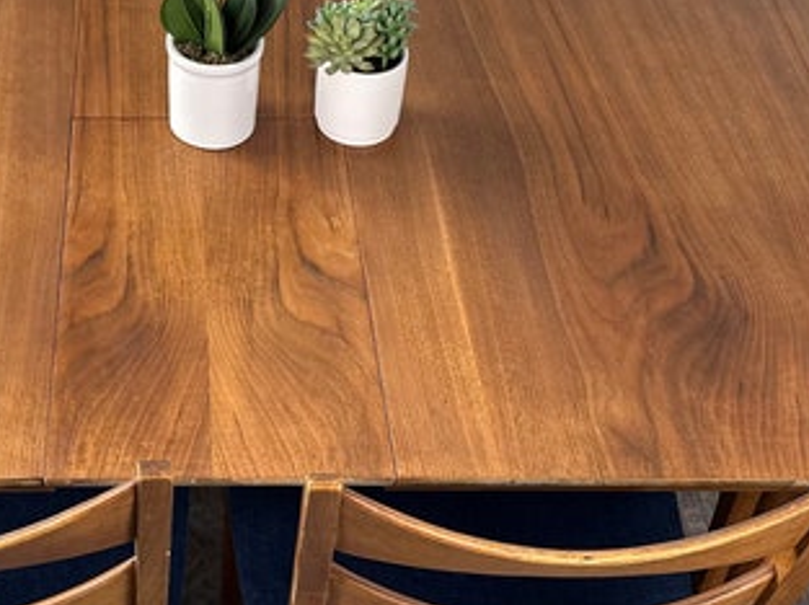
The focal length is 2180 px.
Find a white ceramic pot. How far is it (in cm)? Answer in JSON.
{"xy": [213, 99], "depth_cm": 240.4}
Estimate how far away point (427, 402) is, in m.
2.15
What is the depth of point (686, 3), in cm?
271.8
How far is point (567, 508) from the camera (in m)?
2.46
